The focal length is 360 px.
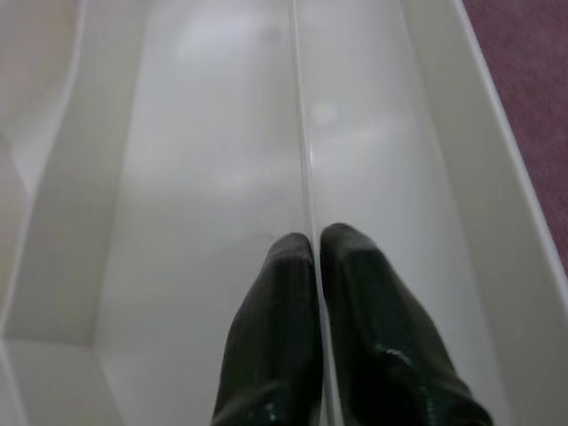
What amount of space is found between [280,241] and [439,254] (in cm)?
5.9

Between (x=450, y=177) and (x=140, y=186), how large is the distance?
120 millimetres

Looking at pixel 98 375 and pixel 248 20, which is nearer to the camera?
pixel 98 375

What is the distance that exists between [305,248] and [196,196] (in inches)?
2.94

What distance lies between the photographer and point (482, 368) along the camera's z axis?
10.1 cm

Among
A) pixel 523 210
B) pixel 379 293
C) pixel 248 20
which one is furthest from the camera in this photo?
pixel 248 20

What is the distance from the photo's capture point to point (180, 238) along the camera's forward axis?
135 mm

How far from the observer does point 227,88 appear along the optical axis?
6.51 inches

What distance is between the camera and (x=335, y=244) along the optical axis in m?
0.08

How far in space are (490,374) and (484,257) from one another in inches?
1.30

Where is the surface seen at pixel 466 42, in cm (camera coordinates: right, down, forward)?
(6.8, -6.4, 13.6)

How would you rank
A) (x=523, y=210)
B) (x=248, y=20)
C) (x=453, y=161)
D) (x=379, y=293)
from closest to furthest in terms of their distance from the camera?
1. (x=379, y=293)
2. (x=523, y=210)
3. (x=453, y=161)
4. (x=248, y=20)

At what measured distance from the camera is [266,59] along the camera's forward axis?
164 millimetres

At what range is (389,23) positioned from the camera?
0.17 m

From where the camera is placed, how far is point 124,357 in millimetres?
114

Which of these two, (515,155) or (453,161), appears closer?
(515,155)

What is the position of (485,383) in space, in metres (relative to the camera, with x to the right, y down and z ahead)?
(0.054, 0.047, 0.099)

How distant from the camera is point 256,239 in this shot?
0.13 m

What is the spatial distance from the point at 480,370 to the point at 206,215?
0.334 feet

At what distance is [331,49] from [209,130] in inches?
2.52

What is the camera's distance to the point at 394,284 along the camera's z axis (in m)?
0.07

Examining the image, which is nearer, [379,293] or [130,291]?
[379,293]

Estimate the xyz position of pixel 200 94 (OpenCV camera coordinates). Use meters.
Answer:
(-0.040, -0.054, 0.166)
